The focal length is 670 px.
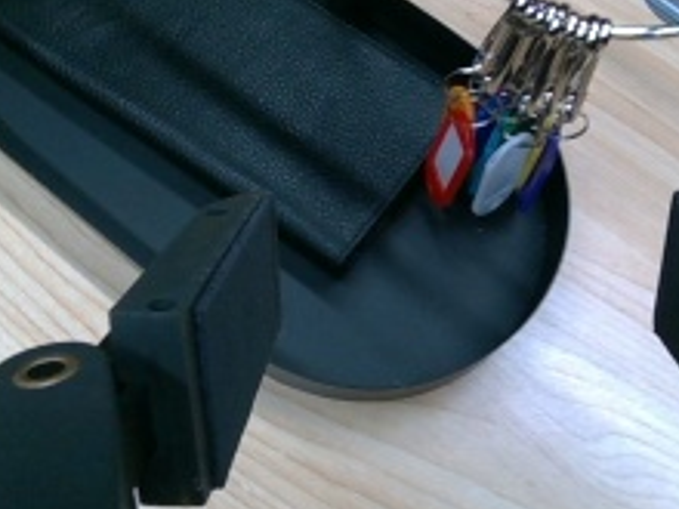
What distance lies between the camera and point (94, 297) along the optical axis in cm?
26.6

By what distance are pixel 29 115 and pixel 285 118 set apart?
10.5cm

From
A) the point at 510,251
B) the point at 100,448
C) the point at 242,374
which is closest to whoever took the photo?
the point at 100,448

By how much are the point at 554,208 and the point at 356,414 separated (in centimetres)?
11.4

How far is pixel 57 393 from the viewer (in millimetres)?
69

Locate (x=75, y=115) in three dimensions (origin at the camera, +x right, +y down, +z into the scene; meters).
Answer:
(-0.110, -0.059, 0.293)

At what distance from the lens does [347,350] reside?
259 mm

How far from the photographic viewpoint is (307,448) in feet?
0.816

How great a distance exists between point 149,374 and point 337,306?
7.56 inches

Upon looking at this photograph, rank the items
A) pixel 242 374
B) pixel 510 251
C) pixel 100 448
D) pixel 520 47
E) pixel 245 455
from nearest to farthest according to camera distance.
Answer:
pixel 100 448, pixel 242 374, pixel 520 47, pixel 245 455, pixel 510 251

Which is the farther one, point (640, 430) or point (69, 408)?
point (640, 430)

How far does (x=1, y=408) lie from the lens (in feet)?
0.221

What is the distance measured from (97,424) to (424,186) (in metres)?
0.232

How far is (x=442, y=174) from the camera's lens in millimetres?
257

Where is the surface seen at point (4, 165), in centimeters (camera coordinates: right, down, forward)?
(-13.4, -3.7, 28.5)

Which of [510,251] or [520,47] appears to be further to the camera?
[510,251]

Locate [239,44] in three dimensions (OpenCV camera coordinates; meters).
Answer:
(-0.045, -0.095, 0.306)

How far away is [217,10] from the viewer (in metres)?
0.312

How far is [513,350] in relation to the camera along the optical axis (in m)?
0.263

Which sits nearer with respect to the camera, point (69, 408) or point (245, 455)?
point (69, 408)

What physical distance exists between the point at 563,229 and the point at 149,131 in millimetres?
172

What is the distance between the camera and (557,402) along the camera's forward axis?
0.840 feet

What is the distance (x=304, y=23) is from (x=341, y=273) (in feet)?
0.410
